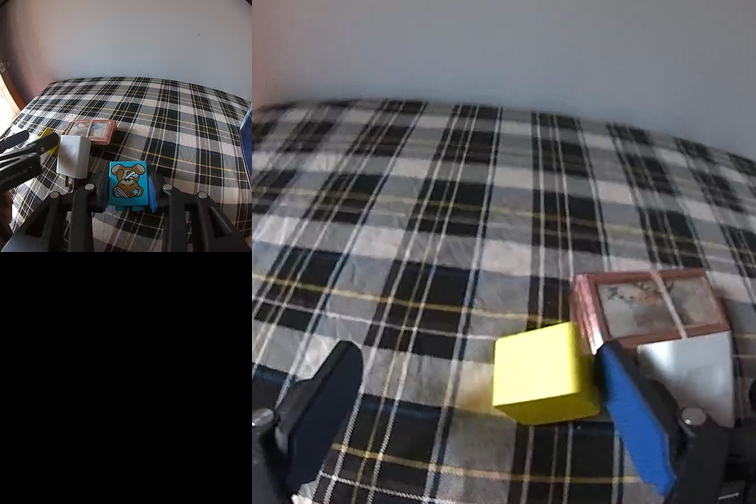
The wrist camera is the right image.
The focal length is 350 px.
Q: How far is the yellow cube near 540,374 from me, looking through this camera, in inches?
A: 4.0 in
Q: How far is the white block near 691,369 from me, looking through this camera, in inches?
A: 4.1 in
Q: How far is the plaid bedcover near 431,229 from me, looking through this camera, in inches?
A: 7.3 in
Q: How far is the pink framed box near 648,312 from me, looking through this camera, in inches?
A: 5.5 in
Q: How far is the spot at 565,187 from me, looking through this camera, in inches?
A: 8.8 in
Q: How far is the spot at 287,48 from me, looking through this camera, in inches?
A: 10.0 in
